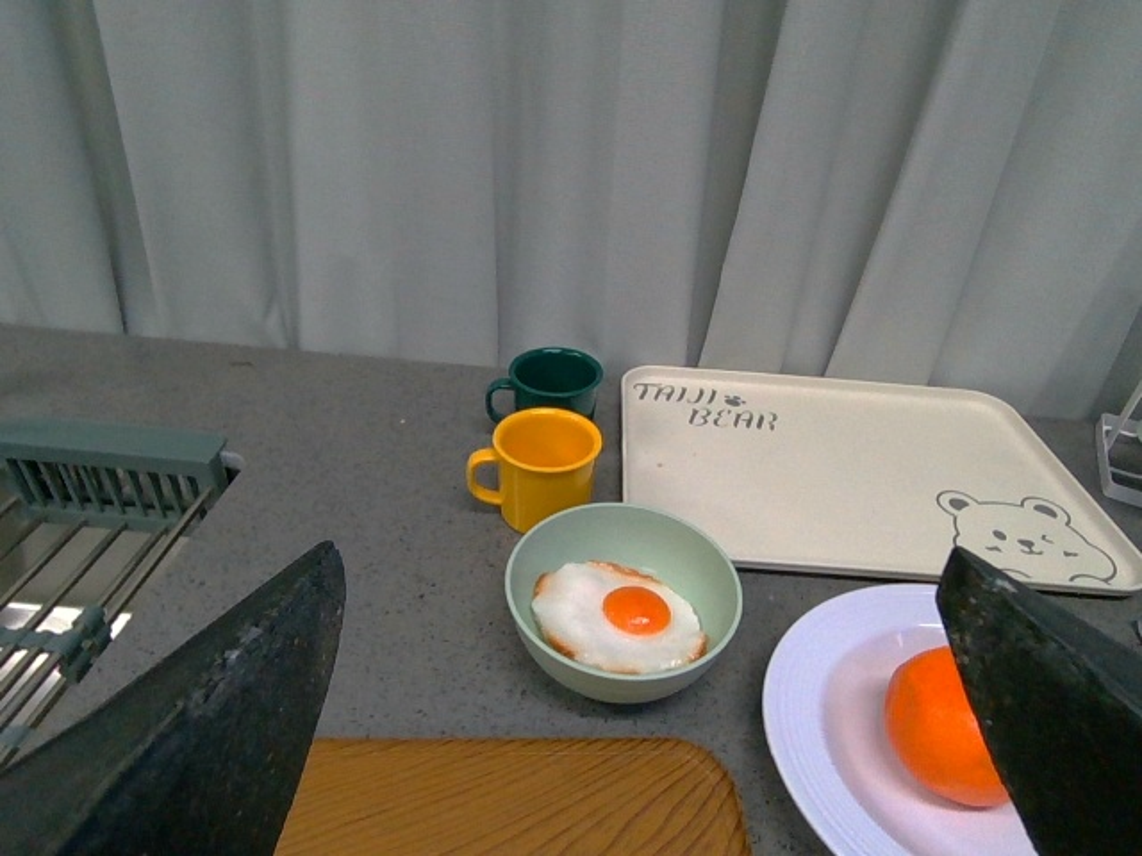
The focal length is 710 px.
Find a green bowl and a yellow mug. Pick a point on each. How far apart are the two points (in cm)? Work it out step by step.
Green bowl: at (655, 543), depth ≈ 46.3 cm
Yellow mug: at (545, 450), depth ≈ 54.1 cm
Difference in the image plane ≈ 9.5 cm
Depth difference = 54.1 - 46.3 = 7.8 cm
Distance = sqrt(difference in the image plane^2 + depth difference^2) = sqrt(9.5^2 + 7.8^2) = 12.3 cm
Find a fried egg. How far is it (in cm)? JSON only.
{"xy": [609, 616], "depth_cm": 42.7}
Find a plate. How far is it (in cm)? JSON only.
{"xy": [834, 660], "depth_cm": 41.1}
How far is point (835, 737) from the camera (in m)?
0.369
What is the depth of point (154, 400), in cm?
66.4
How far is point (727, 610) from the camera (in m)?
0.412
